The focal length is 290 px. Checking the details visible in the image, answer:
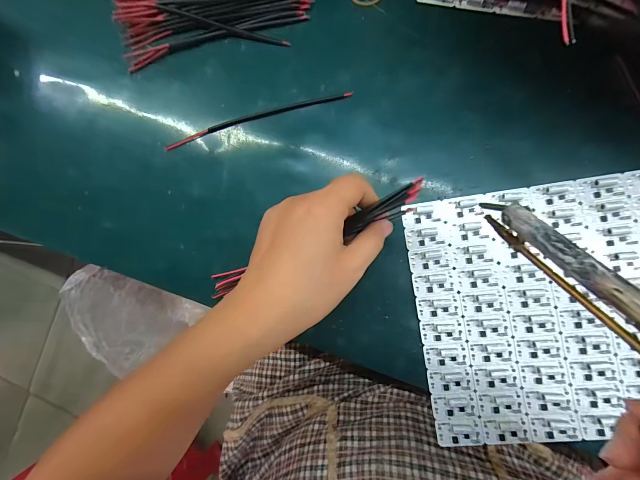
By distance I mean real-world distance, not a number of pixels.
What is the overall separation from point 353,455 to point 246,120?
332 millimetres

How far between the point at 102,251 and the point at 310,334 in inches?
9.09

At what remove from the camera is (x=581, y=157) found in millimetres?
236

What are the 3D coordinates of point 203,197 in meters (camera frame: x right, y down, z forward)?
(-0.115, -0.042, 0.282)

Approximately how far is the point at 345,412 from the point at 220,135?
0.31 metres

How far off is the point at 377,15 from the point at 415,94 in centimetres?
8.8

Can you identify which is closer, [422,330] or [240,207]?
[422,330]

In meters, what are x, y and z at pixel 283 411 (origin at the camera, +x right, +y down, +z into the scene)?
(-0.042, 0.195, 0.324)

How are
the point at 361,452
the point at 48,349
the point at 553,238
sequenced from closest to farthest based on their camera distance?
the point at 553,238, the point at 361,452, the point at 48,349

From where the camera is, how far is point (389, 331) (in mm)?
241

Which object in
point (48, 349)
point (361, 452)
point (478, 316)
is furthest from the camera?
point (48, 349)

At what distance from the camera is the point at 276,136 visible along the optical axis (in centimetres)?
27.0

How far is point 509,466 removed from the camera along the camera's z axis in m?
0.25

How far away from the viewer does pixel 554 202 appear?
23.3 centimetres

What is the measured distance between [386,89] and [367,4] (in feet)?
0.29

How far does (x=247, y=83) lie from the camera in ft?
0.93

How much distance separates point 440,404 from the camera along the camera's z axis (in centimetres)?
23.1

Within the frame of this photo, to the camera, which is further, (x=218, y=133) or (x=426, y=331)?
(x=218, y=133)

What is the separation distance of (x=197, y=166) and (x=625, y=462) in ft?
1.16

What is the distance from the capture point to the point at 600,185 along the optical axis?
0.745ft

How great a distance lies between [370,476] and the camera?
24.3 cm

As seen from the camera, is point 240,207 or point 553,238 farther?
point 240,207

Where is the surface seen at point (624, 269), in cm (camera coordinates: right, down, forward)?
(23.4, 2.3, 21.9)
